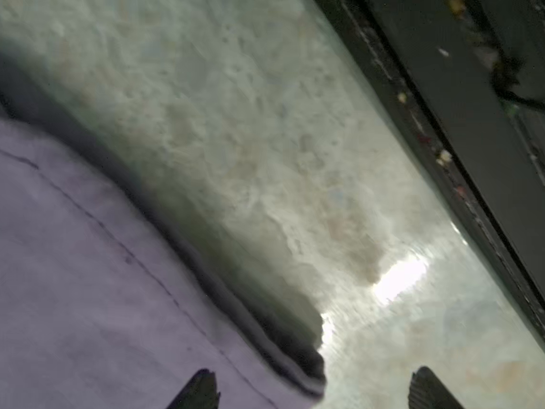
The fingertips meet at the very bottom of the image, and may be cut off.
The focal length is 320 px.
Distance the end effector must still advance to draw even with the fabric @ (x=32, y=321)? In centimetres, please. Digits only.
2.3
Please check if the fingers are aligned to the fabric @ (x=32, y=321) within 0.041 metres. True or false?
false
